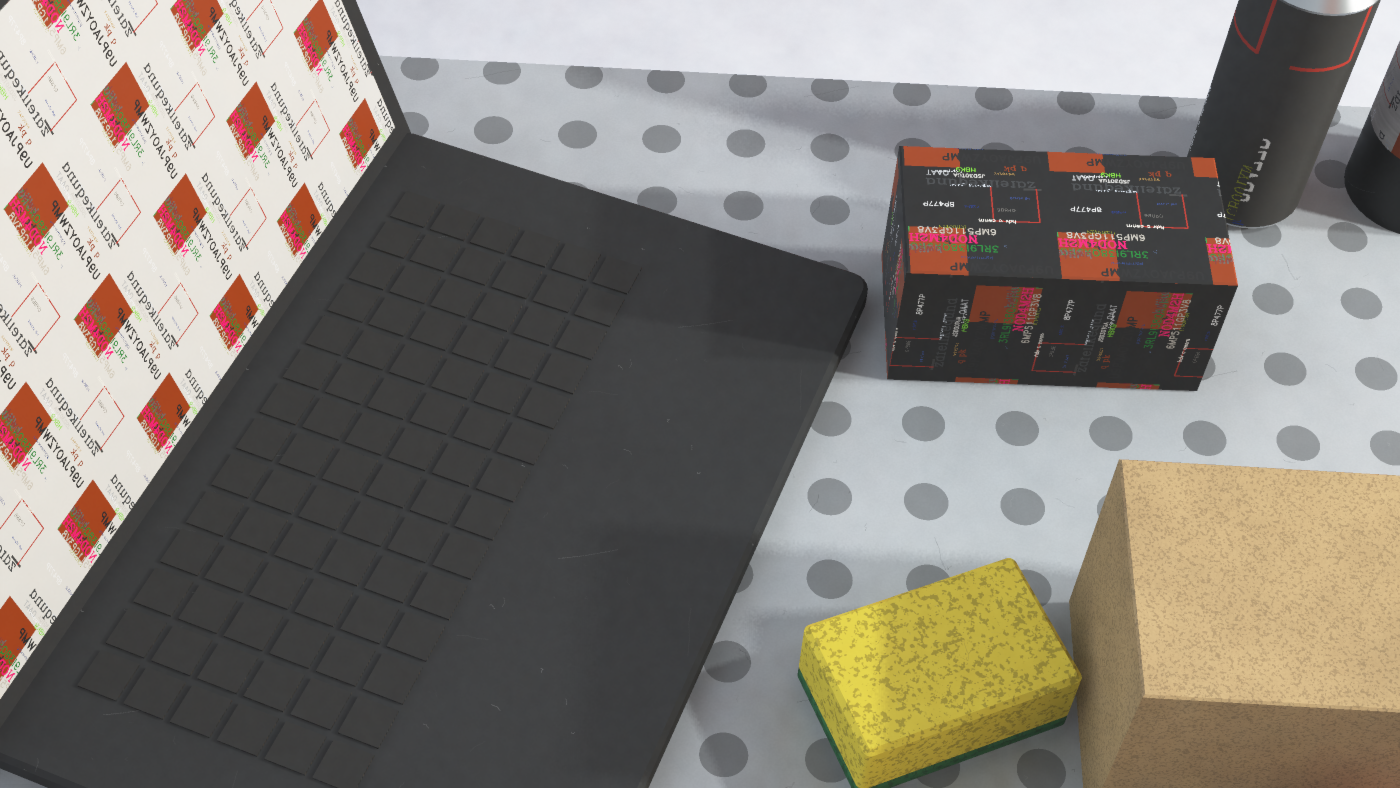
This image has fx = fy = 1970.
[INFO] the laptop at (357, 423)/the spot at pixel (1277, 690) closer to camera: spot at pixel (1277, 690)
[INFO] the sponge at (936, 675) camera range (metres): 0.698
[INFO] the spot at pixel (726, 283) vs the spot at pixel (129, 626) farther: spot at pixel (726, 283)
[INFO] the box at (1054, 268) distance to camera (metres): 0.770
